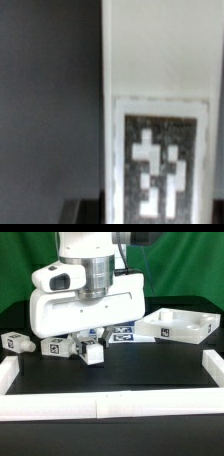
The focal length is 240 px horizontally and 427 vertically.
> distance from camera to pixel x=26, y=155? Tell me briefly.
It's about 12.6 centimetres away.
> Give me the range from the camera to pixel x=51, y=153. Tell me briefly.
12.5 centimetres.
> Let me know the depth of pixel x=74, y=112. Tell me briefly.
Its depth is about 12.0 centimetres.
